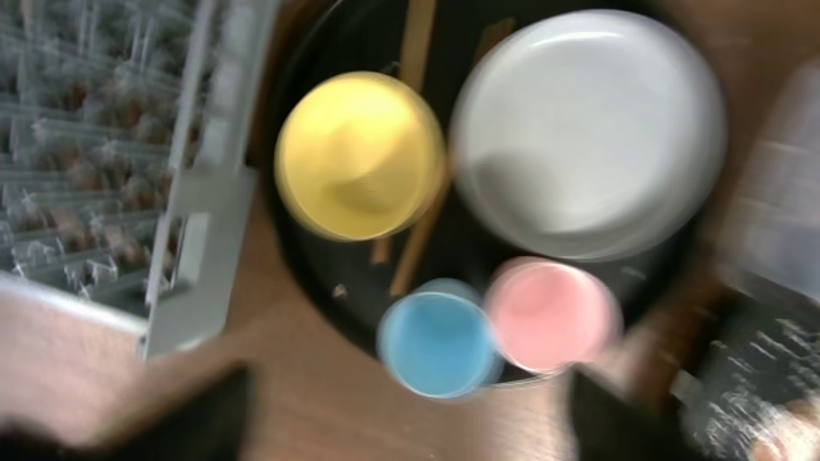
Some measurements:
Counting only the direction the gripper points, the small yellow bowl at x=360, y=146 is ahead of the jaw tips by 28.0 centimeters.
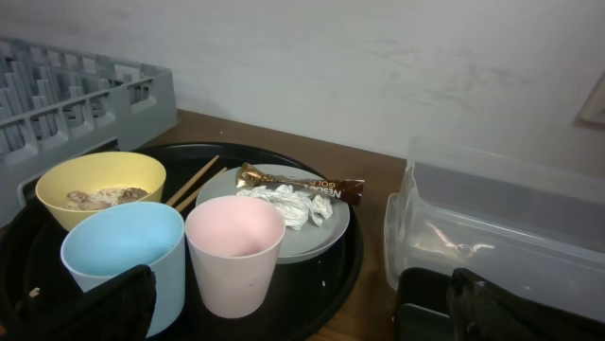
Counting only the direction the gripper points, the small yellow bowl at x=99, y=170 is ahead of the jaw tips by 25.8 centimeters.
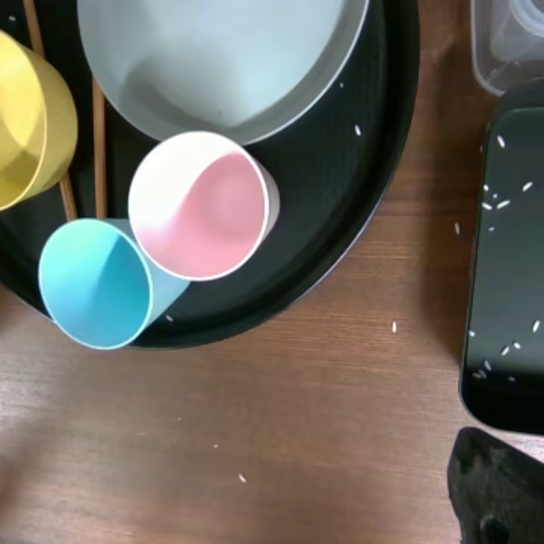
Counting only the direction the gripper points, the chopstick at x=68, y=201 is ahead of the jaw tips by 28.5 centimeters.
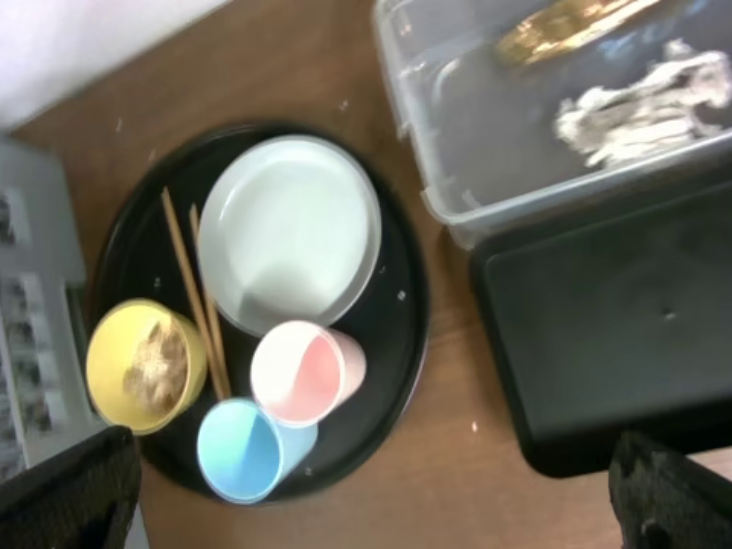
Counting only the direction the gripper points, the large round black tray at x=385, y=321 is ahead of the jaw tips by 31.3 centimeters.
